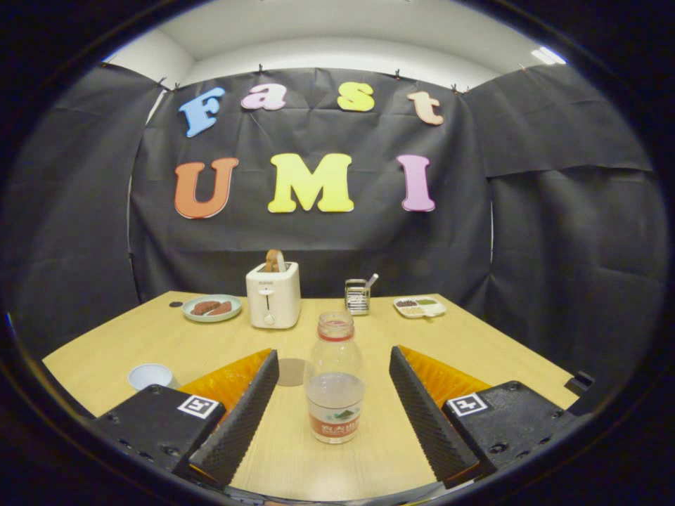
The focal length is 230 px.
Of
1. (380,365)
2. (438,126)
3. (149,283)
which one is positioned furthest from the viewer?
(438,126)

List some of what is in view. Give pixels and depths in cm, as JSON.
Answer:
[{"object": "table", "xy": [496, 344], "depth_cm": 42.4}]

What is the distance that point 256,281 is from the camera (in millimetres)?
529

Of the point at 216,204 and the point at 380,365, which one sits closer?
the point at 380,365

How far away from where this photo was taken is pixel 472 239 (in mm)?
989

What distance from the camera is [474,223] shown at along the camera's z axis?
0.985 m

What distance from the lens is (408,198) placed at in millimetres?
944

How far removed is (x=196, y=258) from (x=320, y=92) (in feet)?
3.648

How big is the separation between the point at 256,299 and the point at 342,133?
886 mm

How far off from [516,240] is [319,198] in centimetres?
94.9

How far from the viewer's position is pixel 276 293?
54.0 cm

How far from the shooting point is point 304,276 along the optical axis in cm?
89.7

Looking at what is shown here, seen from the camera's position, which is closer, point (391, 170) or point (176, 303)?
point (176, 303)

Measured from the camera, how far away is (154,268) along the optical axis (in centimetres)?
84.7

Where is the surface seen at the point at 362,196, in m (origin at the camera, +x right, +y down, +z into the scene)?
(0.103, -0.269, 0.925)

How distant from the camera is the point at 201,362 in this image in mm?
366

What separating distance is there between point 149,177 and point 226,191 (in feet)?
1.628

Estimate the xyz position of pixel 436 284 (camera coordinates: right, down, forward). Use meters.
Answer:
(0.456, 0.166, 0.987)
